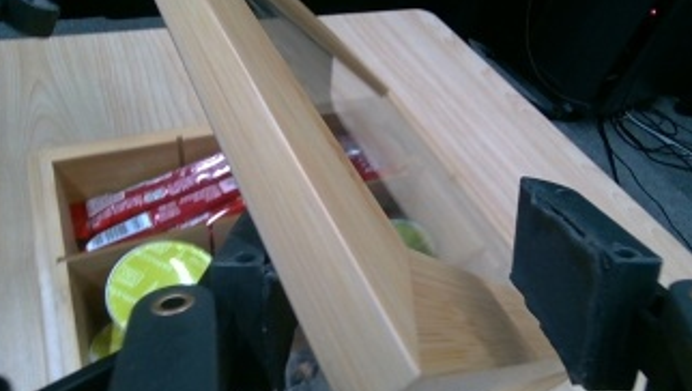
### Tell me the distance from the viewpoint to the point at 662,237.
Looking through the camera, the point at 662,237 is about 417 millimetres away.

### What's the spatial distance between the point at 132,132 and the point at 512,108?
As the crow flies, the point at 132,132 to the point at 512,108 is 384 millimetres.

### Checking: how far is the point at 132,132 from my camera right now?
The depth of the point at 132,132 is 389 millimetres.

### Depth to the point at 37,338, please.
Along the camera's viewing axis, the point at 37,338 is 273 millimetres out.

### distance camera the point at 512,108
The point at 512,108 appears at a camera distance of 511 millimetres.

